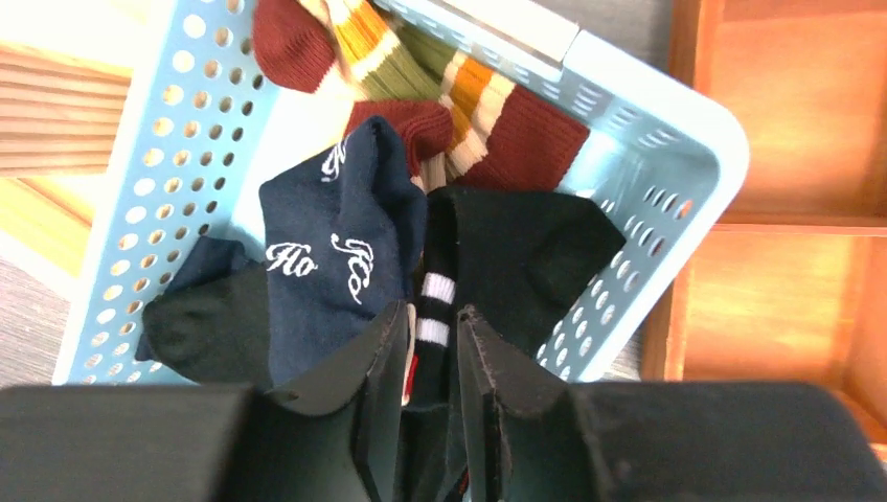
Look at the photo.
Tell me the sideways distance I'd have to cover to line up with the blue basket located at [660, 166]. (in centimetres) Right: 9.8 centimeters.
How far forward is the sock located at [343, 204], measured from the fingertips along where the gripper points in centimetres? 4.3 centimeters.
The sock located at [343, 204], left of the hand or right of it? Left.
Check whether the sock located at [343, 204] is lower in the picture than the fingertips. No.
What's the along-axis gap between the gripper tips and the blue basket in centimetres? 7.0 centimeters.
